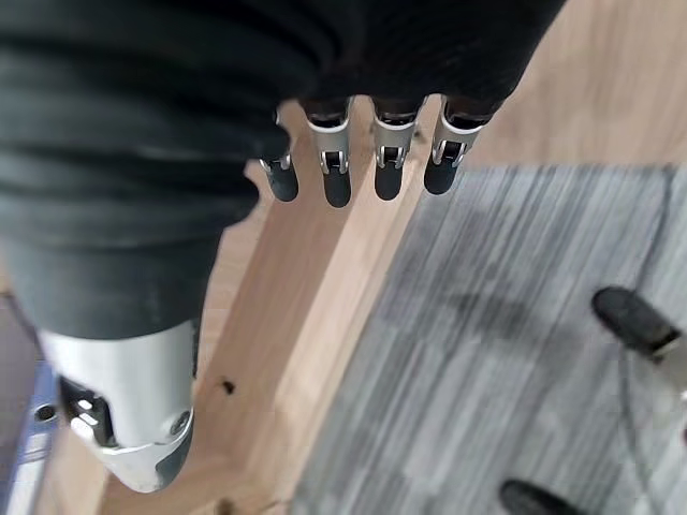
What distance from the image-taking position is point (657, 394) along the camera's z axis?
49.3cm

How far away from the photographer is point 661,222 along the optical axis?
52.1 cm

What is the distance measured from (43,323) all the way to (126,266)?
22 millimetres

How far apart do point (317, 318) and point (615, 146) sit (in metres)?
0.577

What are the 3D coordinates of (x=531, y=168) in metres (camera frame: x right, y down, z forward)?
(0.378, -0.193, 0.627)

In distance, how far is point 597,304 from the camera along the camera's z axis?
1.791 feet

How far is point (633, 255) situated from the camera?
0.533m

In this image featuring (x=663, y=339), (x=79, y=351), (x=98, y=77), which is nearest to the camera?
(x=98, y=77)

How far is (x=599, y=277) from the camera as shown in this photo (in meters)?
0.552

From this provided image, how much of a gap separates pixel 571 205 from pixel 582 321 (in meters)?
0.199

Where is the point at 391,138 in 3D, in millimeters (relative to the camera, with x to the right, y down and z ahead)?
(26, -54, 137)

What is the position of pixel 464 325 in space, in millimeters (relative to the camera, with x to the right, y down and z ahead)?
(262, 100, 646)

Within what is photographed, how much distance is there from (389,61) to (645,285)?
662 millimetres

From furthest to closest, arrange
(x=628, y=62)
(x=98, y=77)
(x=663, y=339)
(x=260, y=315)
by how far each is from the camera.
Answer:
(x=260, y=315) → (x=663, y=339) → (x=628, y=62) → (x=98, y=77)

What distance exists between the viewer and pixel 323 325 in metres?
0.712

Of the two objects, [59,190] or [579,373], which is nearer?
[59,190]

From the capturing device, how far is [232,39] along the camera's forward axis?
0.159 feet

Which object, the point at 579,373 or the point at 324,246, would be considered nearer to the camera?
the point at 579,373

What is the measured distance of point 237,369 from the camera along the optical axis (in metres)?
0.811

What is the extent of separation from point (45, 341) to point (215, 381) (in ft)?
2.781

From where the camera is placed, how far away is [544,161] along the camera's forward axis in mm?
594

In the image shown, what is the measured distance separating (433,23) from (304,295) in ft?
2.278

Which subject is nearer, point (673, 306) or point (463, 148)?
point (463, 148)
